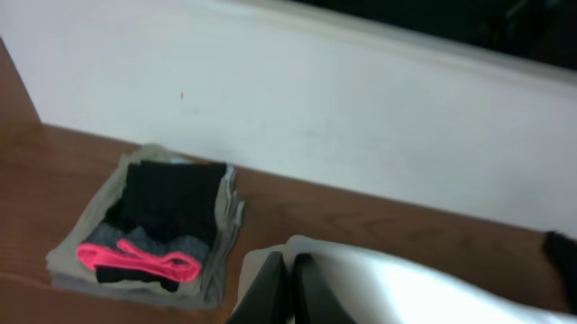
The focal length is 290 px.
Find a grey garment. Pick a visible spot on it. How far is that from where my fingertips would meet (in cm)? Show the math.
Where the fingertips would meet: at (288, 265), depth ≈ 9.5 cm
Grey garment: at (105, 237), depth ≈ 44.6 cm
Ahead = object depth - fingertip depth = 44.6 - 9.5 = 35.1 cm
Right of the fingertips ≈ -28.6 cm
Down from the fingertips ≈ 8.2 cm
Distance = √(ahead² + right² + down²) = √(35.1² + (-28.6)² + 8.2²) = 46.0 cm
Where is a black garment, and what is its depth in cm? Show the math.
Pixel: (109, 274)
Edges: (95, 273), (177, 284)
Span in pixels = √((177 - 95)² + (284 - 273)²) = 83 px
Real span ≈ 12.2 cm
Distance = focal length · real span / span in pixels = 290 · 12.2 / 83 = 42.6 cm
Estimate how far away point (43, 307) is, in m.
0.438
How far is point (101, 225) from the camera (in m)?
0.459
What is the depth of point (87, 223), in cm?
48.2
